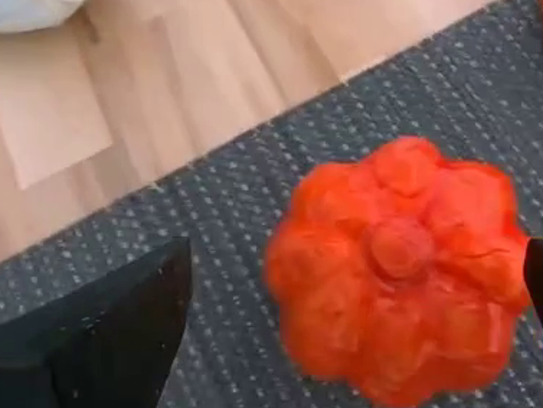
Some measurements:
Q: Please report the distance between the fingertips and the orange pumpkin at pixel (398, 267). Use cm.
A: Roughly 1.1 cm
